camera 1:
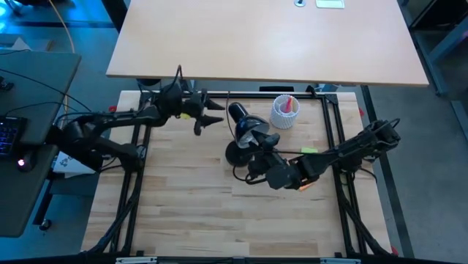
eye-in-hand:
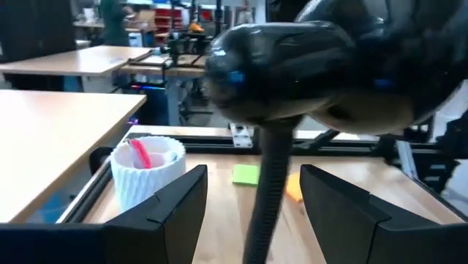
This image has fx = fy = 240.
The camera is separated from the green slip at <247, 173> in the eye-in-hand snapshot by 55.5 centimetres.
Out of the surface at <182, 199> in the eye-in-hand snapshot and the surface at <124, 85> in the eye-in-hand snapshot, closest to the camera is the surface at <182, 199> in the eye-in-hand snapshot.
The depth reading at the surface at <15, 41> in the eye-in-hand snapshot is 177.3 centimetres.
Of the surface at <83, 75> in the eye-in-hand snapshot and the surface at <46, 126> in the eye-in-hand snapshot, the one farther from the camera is the surface at <83, 75> in the eye-in-hand snapshot.
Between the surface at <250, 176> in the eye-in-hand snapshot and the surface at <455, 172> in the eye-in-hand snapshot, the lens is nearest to the surface at <250, 176> in the eye-in-hand snapshot.
